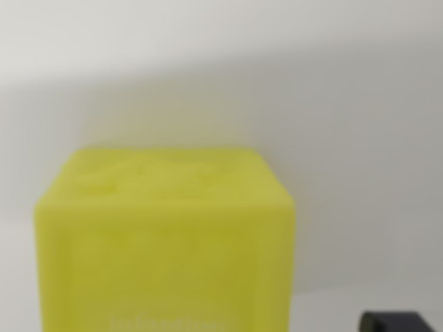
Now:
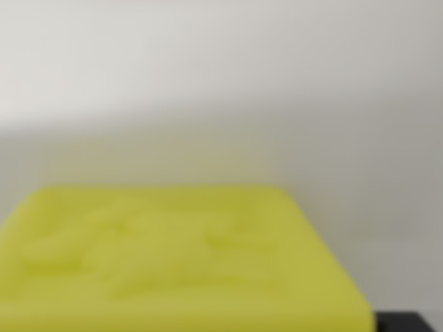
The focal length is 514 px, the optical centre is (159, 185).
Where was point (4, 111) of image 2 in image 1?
[55, 91]
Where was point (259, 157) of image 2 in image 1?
[237, 124]
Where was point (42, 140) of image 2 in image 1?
[81, 111]
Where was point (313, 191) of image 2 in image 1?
[276, 150]
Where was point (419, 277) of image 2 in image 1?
[355, 214]
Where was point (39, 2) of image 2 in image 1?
[81, 13]
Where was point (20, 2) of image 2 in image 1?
[69, 13]
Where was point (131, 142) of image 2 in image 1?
[145, 113]
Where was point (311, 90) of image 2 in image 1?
[273, 76]
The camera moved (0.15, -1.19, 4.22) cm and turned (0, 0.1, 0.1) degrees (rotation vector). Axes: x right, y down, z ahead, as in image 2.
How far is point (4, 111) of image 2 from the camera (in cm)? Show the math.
Same point in image 1: (55, 91)
Lens distortion: small
With the camera's turn undone = (55, 91) rotated by (0, -0.1, -0.1) degrees = (54, 91)
Parallax in x = 54 - 4 = 50 px
Pixels from centre = 54 - 159 = -105 px
Depth = (focal length · move right - pixels from centre · move ahead) / parallax = (514 · 0.15 - (-105) · 4.22) / 50 = (77.1 - (-443.1)) / 50 = 520.2 / 50 = 10.4 cm
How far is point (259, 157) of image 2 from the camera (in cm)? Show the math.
Same point in image 1: (237, 124)
Lens distortion: small
With the camera's turn undone = (237, 124) rotated by (0, -0.1, -0.1) degrees = (236, 124)
Parallax in y = 124 - 157 = -33 px
Pixels from centre = 124 - 185 = -61 px
Depth = (focal length · move down - pixels from centre · move ahead) / parallax = (514 · (-1.19) - (-61) · 4.22) / (-33) = (-611.66 - (-257.42)) / (-33) = -354.24 / (-33) = 10.7 cm
